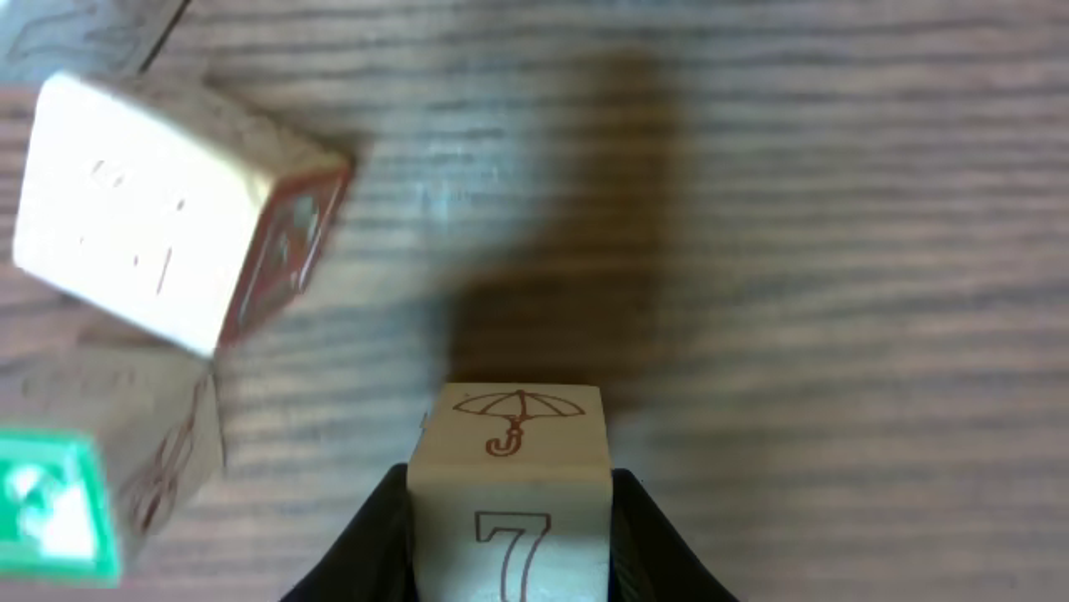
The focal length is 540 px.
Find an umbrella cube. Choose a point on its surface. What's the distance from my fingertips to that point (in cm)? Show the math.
Where the fingertips would meet: at (528, 498), depth ≈ 9.5 cm
Umbrella cube: at (510, 467), depth ≈ 7.7 cm
Ahead = object depth - fingertip depth = 7.7 - 9.5 = -1.8 cm
Right of the fingertips ≈ -0.3 cm
Down from the fingertips ≈ -1.1 cm
Distance = √(ahead² + right² + down²) = √((-1.8)² + (-0.3)² + (-1.1)²) = 2.1 cm
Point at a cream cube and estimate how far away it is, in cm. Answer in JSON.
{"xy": [109, 412], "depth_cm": 9.2}
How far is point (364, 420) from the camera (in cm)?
11.6
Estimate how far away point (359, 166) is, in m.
0.097
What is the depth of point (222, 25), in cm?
9.1
